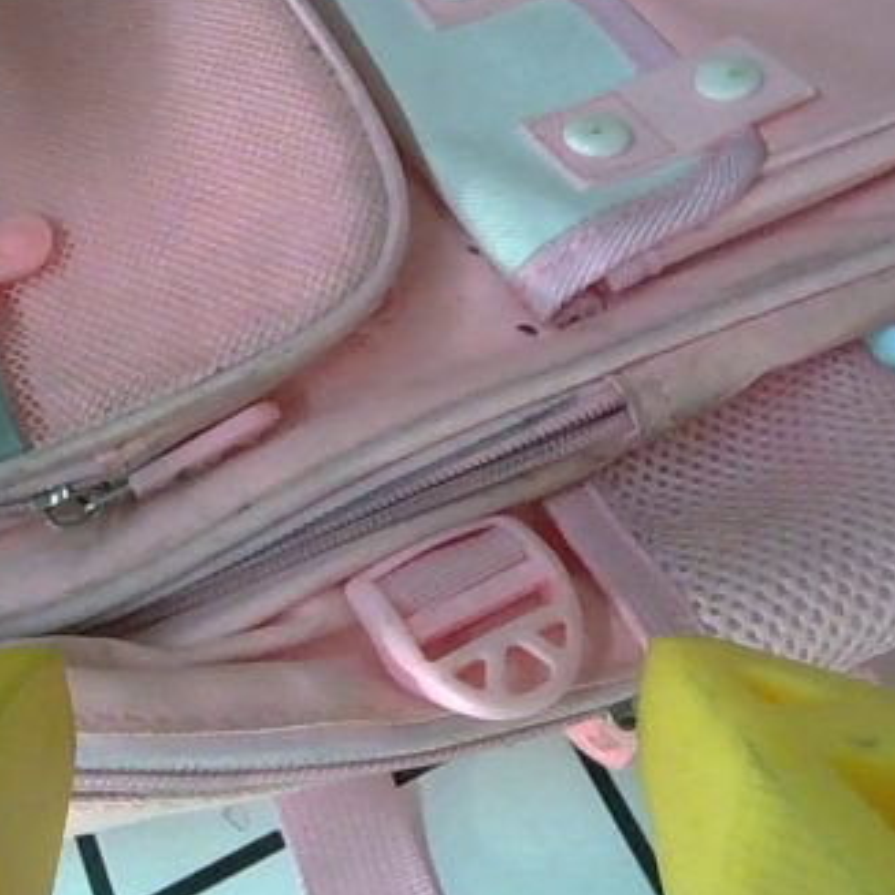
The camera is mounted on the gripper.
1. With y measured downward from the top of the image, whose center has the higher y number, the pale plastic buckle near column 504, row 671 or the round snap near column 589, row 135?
The pale plastic buckle.
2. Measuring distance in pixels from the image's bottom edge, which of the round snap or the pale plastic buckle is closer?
The pale plastic buckle.
